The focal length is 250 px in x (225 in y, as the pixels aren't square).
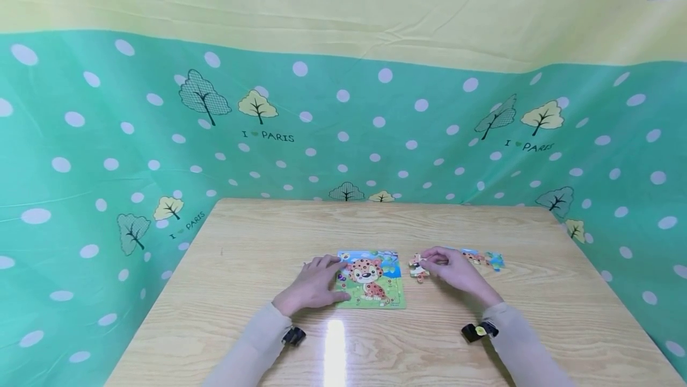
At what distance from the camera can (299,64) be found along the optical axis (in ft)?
1.479

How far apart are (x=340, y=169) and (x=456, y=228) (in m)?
0.365

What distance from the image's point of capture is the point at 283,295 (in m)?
0.456

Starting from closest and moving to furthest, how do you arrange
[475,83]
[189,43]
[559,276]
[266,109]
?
[189,43], [475,83], [266,109], [559,276]

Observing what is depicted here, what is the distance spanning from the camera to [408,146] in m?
0.573

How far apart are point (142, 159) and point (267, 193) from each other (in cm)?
30.1

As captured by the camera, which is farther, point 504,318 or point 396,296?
point 396,296

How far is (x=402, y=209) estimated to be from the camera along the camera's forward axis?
2.433 feet

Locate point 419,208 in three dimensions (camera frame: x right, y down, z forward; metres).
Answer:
(0.216, 0.048, 0.746)

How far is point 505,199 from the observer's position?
2.414 ft

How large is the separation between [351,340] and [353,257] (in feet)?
0.632

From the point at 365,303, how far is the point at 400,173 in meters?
0.351

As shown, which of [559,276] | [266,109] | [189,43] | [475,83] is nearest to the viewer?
[189,43]

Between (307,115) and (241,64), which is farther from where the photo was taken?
(307,115)

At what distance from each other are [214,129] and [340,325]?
0.540 m

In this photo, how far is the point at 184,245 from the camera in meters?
0.686

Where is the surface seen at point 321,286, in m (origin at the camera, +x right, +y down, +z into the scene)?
(-0.050, 0.197, 0.482)

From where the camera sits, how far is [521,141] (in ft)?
1.911

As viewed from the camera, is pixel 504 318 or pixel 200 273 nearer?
pixel 504 318

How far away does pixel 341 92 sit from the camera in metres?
0.492

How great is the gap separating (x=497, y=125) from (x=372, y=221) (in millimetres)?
398

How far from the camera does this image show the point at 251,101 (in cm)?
49.8

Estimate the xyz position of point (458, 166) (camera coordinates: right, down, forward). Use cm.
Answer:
(28.5, -7.7, 64.3)
